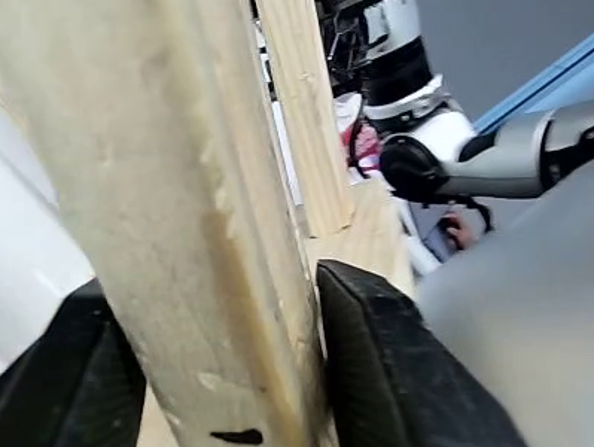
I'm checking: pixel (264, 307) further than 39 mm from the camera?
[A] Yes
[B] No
A

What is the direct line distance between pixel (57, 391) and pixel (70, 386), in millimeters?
2 mm.

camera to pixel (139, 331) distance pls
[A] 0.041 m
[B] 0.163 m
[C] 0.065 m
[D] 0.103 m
C

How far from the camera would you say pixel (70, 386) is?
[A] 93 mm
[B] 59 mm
B

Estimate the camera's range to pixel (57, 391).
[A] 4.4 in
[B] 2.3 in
B

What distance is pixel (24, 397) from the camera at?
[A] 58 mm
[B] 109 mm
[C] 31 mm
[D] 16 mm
A

